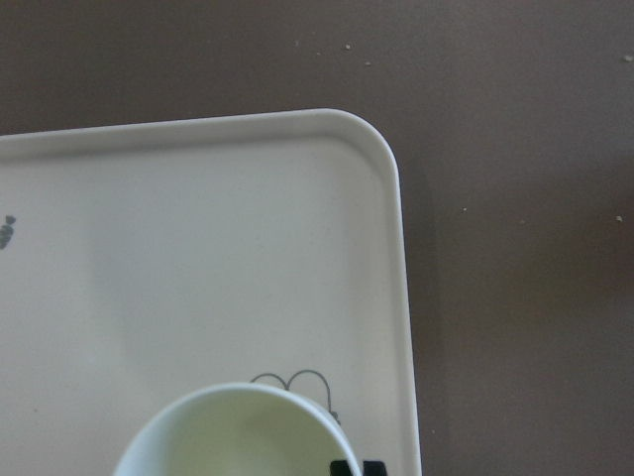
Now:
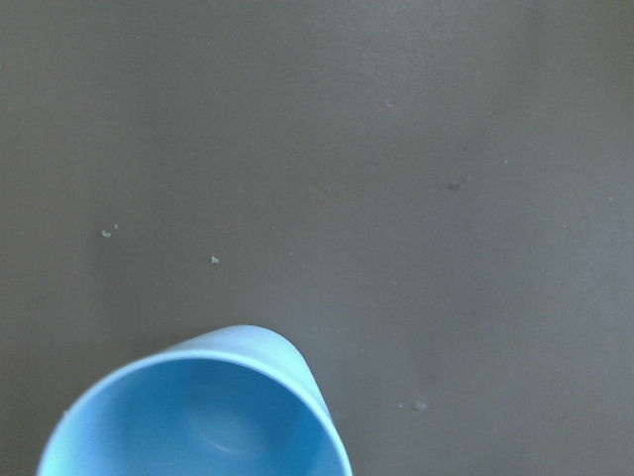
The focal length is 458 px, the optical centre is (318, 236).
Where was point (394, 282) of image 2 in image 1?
out of view
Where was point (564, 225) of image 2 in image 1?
out of view
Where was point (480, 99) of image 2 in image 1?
out of view
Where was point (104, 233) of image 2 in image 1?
[626, 59]
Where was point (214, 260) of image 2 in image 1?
out of view
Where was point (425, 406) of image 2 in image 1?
out of view
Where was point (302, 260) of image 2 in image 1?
out of view
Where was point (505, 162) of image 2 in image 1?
out of view
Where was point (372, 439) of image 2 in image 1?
out of view
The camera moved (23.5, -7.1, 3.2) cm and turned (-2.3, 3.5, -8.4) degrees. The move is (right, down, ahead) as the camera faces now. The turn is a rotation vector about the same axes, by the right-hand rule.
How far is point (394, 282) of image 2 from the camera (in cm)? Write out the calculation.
Same point in image 1: out of view, so can't triangulate
Depth ≈ 19.3 cm
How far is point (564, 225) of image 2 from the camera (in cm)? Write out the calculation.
Same point in image 1: out of view, so can't triangulate
Depth ≈ 19.4 cm
